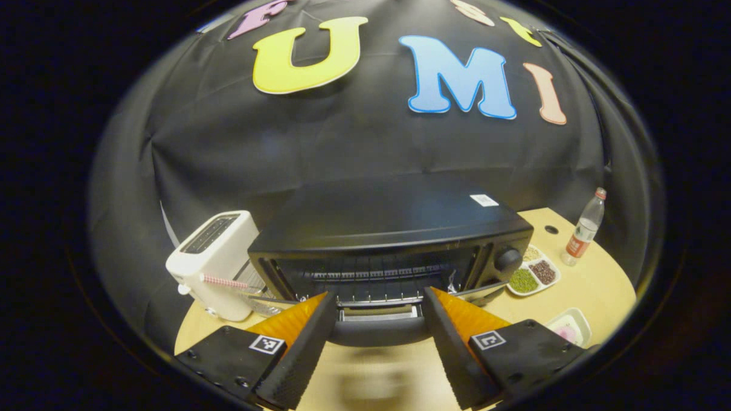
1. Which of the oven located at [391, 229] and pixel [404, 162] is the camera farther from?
pixel [404, 162]
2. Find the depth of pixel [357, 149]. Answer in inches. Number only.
18.6
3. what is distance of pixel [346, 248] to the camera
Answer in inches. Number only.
7.0
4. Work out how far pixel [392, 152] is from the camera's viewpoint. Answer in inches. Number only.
18.8
